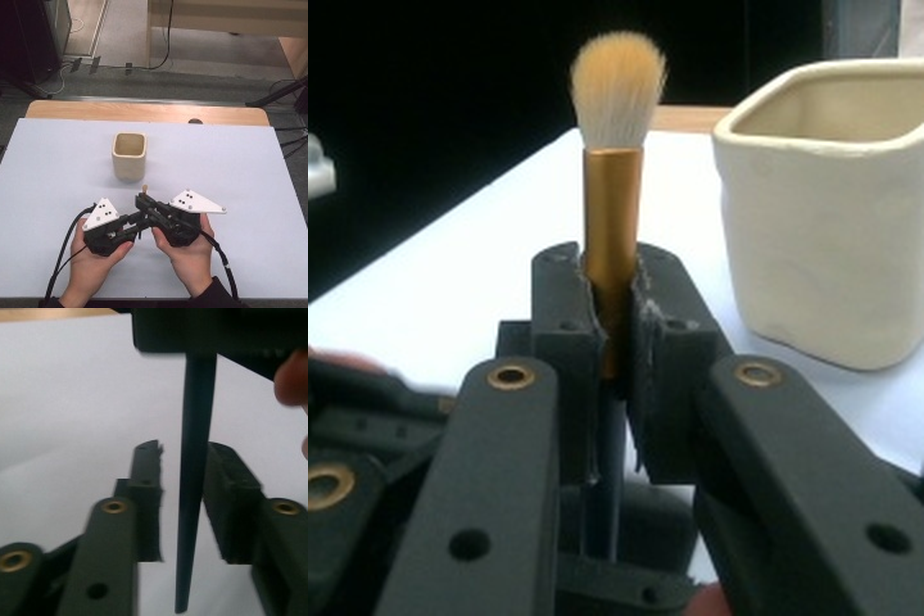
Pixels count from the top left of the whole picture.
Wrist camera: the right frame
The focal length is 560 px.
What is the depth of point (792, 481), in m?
0.06
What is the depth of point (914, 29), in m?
2.39
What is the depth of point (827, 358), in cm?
24.8
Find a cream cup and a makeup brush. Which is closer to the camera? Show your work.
Cream cup: at (848, 204), depth ≈ 19.3 cm
Makeup brush: at (612, 193), depth ≈ 9.8 cm
Comparison: 9.8 < 19.3
Answer: makeup brush
